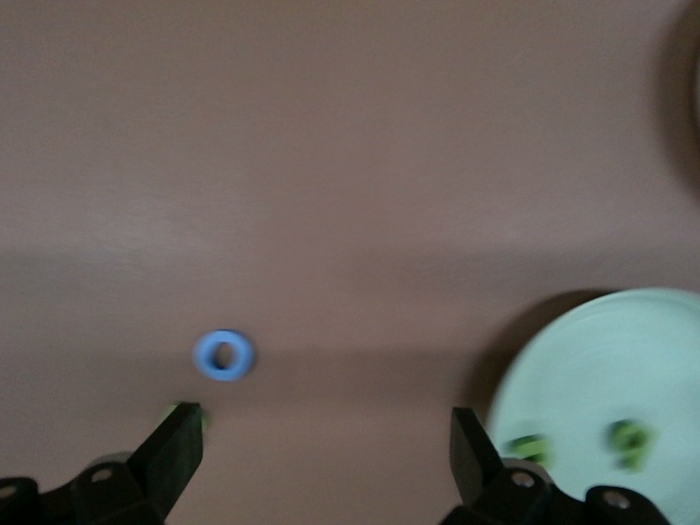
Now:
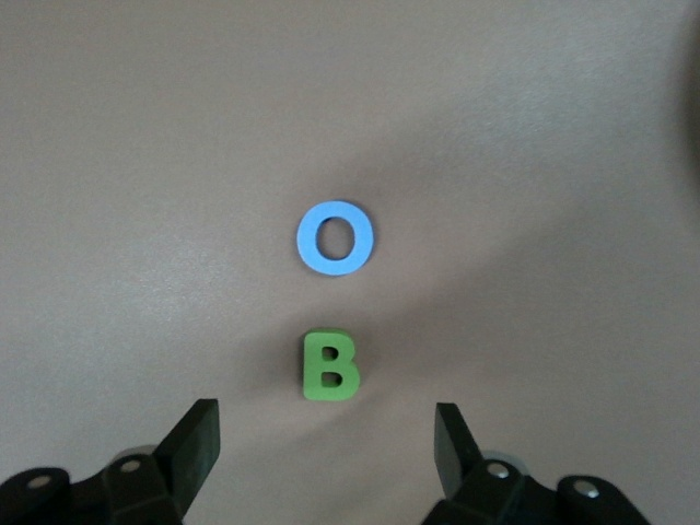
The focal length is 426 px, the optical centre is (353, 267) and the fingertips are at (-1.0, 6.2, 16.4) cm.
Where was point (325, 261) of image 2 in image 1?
[212, 370]
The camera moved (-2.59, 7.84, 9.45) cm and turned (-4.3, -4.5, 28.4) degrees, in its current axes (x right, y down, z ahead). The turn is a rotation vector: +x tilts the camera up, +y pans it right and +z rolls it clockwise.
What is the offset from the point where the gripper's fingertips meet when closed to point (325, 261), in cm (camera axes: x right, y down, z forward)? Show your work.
Match in image 1: (212, 370)
Lens distortion: small
Corrected for the turn = (212, 370) rotated by (4.3, 4.5, -28.4) degrees = (305, 381)
Parallax in y = 381 - 261 = 120 px
Pixels from centre = 381 - 267 = 114 px
Depth = (focal length * move down - pixels from centre * move ahead) / parallax = (426 * 7.84 - 114 * 9.45) / 120 = (3339.84 - 1077.3) / 120 = 2262.54 / 120 = 18.9 cm
Right of the camera = (x - centre x) * depth / focal length = (325 - 353) * 18.9 / 426 = -1.2 cm
Down from the camera = (y - centre y) * depth / focal length = (261 - 267) * 18.9 / 426 = -0.3 cm
Offset = (right, down, depth) - fingertips = (-1.2, -0.3, 18.9) - (-1.0, 6.2, 16.4) = (-0.2, -6.5, 2.5) cm
Between the fingers? no
